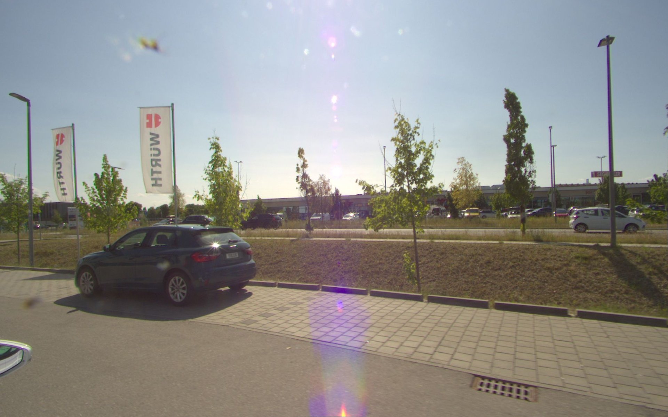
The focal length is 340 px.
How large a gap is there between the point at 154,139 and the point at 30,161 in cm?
458

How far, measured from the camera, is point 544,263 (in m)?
11.6

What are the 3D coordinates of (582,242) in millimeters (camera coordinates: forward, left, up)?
(14803, -10756, -1157)

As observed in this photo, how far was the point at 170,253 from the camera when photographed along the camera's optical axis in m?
6.17

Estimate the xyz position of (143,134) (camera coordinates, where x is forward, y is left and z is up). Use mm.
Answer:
(15923, 8900, 3598)

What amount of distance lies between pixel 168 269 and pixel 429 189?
7555 mm

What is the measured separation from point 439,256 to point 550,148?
3361 centimetres

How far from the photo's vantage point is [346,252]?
15295 mm

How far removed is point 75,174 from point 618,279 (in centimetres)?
2440

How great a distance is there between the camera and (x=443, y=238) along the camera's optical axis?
17645 millimetres

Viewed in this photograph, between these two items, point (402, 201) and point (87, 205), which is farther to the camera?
point (87, 205)

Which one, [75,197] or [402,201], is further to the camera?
[75,197]

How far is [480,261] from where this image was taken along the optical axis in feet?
41.6

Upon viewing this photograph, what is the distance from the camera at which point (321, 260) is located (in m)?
15.2

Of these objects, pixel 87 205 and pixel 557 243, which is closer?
pixel 557 243

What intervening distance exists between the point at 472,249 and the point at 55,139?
2217 centimetres

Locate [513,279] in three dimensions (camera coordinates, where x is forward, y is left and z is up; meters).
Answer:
(11.43, -5.99, -2.10)

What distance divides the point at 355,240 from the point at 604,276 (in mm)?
9431

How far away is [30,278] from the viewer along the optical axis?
9753 millimetres

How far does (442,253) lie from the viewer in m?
13.7

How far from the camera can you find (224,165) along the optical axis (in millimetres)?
14227

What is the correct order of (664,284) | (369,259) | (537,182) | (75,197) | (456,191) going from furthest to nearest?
(456,191) > (75,197) > (537,182) > (369,259) > (664,284)

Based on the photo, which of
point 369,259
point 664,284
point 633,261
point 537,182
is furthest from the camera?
point 537,182
